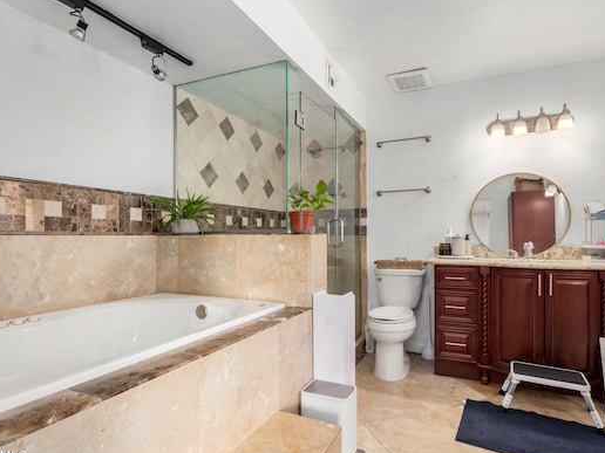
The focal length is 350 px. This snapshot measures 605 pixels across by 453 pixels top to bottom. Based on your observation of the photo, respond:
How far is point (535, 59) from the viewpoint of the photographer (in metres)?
2.60

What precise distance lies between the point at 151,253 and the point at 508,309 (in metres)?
2.46

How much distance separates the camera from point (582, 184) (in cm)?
260

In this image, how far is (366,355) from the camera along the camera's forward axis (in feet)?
10.1

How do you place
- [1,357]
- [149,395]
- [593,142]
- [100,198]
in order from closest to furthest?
1. [149,395]
2. [1,357]
3. [100,198]
4. [593,142]

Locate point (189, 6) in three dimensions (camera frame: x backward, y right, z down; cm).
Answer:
(-168, -53, -104)

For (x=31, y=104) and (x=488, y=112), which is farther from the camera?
(x=488, y=112)

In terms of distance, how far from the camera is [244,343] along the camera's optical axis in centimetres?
128

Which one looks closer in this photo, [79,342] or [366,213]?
[79,342]

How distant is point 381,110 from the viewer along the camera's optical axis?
331 centimetres

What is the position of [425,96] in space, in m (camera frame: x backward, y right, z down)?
(-3.14, 1.12, -1.19)

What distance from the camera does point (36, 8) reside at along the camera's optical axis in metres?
1.69

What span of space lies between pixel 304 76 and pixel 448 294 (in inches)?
72.7

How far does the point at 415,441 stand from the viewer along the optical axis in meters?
1.77

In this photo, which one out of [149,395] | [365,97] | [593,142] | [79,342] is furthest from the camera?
[365,97]

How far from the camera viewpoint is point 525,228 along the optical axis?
275 centimetres

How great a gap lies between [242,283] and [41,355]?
904 millimetres

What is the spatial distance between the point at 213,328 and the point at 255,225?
139 centimetres

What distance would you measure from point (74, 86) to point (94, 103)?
121mm

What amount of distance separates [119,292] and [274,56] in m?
1.68

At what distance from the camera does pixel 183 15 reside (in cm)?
176

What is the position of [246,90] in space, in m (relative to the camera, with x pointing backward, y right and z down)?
(-2.40, -0.38, -0.93)

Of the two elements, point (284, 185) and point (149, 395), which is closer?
point (149, 395)
